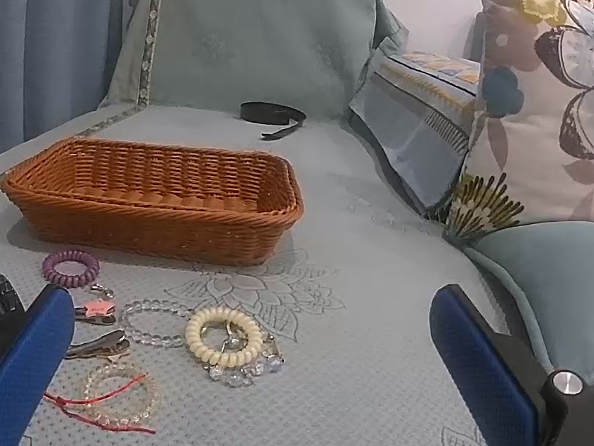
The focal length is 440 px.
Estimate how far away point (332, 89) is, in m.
1.28
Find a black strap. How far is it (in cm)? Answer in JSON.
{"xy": [256, 112], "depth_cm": 119.9}
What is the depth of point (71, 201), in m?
0.36
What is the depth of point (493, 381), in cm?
7.2
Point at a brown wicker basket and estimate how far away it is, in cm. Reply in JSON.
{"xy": [110, 182], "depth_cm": 53.2}
